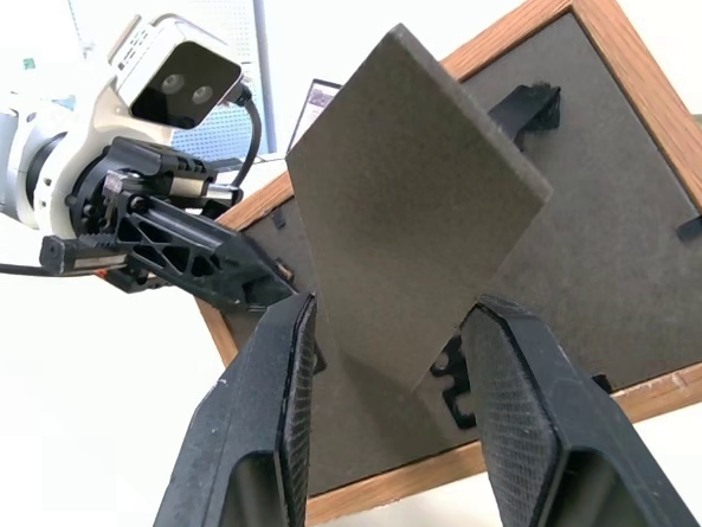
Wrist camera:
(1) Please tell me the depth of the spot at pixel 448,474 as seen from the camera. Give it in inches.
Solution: Estimated at 5.7 inches.
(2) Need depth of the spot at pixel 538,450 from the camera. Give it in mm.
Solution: Maybe 62 millimetres.
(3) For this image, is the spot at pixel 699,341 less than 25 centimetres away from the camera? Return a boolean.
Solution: true
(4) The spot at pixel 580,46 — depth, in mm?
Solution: Roughly 132 millimetres from the viewpoint.
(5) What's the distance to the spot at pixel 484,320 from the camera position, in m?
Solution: 0.080 metres or so.
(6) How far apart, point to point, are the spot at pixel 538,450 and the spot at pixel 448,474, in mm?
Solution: My estimate is 93 millimetres.
